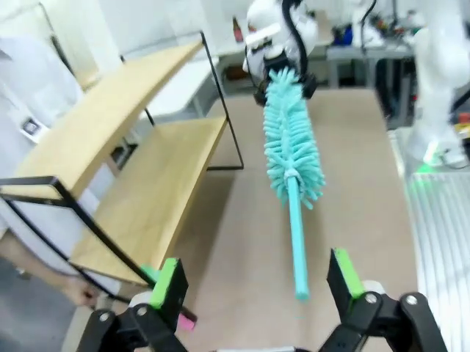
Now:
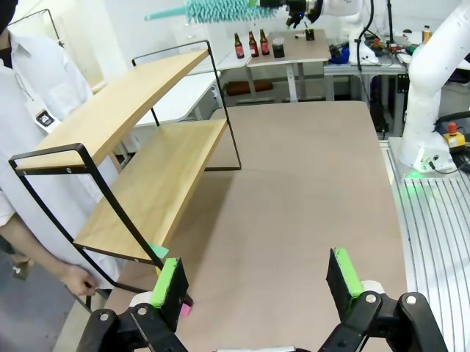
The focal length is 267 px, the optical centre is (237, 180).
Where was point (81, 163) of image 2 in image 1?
[59, 197]
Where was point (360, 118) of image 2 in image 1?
[368, 108]
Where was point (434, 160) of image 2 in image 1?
[445, 153]
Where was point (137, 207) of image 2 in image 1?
[132, 223]
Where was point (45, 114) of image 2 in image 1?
[30, 121]
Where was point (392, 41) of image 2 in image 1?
[396, 23]
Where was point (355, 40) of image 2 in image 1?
[359, 22]
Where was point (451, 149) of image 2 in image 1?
[463, 140]
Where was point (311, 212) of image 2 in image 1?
[319, 216]
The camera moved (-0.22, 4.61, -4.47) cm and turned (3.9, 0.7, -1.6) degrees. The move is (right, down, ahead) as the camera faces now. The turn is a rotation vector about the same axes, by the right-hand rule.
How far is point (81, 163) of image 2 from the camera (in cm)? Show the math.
Same point in image 1: (59, 197)
Lens distortion: too large to triangulate
Depth by eye ≈ 25.1 cm
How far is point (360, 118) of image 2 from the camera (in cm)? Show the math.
Same point in image 1: (368, 108)
Lens distortion: too large to triangulate
Depth by eye ≈ 81.4 cm
